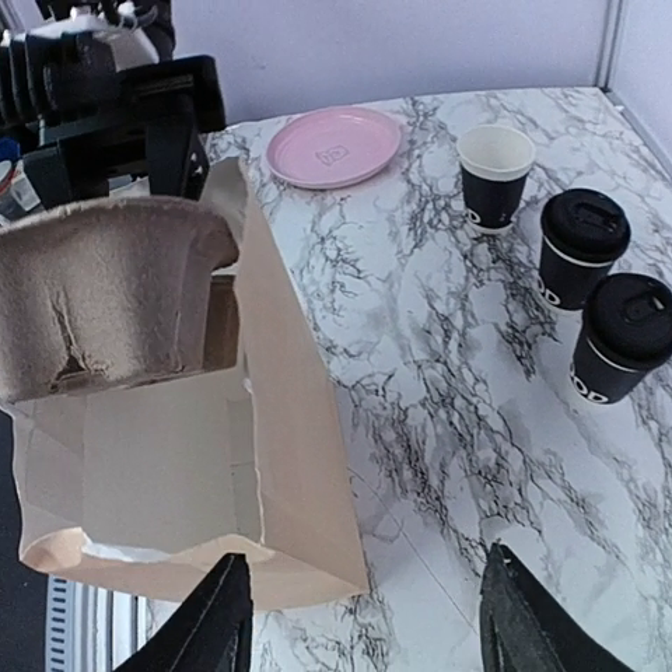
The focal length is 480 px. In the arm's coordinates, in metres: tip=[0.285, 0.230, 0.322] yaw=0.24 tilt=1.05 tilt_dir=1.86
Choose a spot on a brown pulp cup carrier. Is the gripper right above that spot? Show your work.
Brown pulp cup carrier: at (84, 294)
Spot straight below the gripper: (397, 610)
Error right in the picture ≈ -0.066 m
Error up in the picture ≈ 0.059 m
Picture right, in the arm's axes = (cos(yaw), sin(yaw)) = (cos(0.24), sin(0.24)) = (0.971, 0.238)
Picture up, in the arm's axes = (-sin(yaw), cos(yaw)) = (-0.238, 0.971)
Move = error right · picture right + error up · picture up = -0.066 · (0.971, 0.238) + 0.059 · (-0.238, 0.971) = (-0.078, 0.042) m
Goal = tip + move = (0.285, 0.230) + (-0.078, 0.042) = (0.207, 0.272) m
Length of the move = √((-0.078)² + 0.042²) = 0.089 m
Lined up (within 0.02 m)? 0.089 ≥ 0.02, so no
